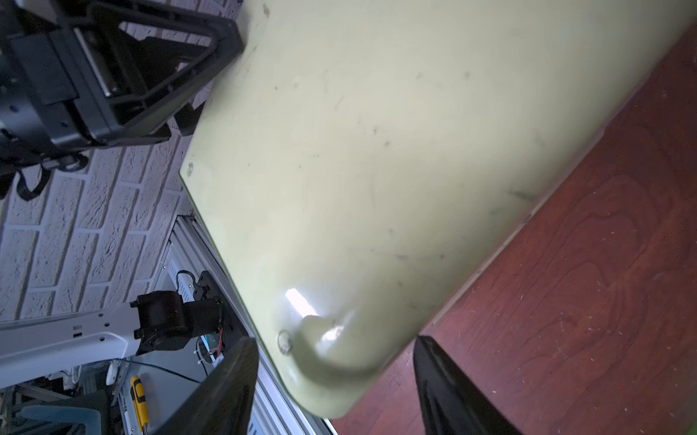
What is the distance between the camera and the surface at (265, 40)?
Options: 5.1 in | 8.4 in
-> 5.1 in
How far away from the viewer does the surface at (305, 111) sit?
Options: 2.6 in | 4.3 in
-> 4.3 in
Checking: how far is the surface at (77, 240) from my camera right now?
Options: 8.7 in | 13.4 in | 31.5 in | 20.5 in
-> 20.5 in
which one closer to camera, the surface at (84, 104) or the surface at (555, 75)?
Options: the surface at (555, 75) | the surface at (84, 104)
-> the surface at (555, 75)
